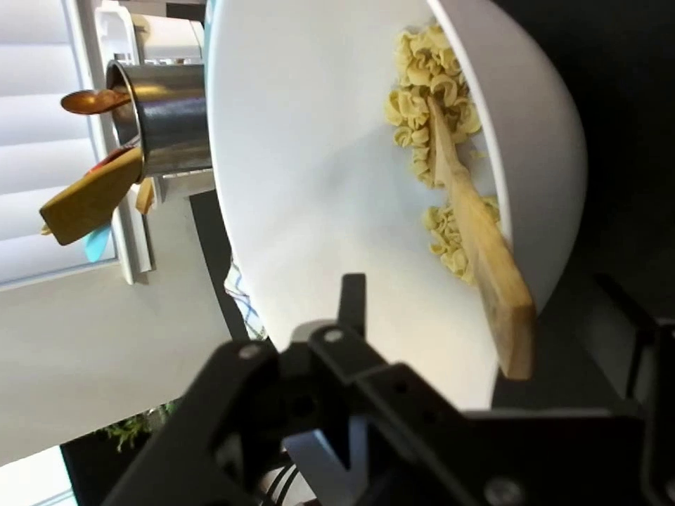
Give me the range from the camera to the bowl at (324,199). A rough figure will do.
Depth: 0.43 m.

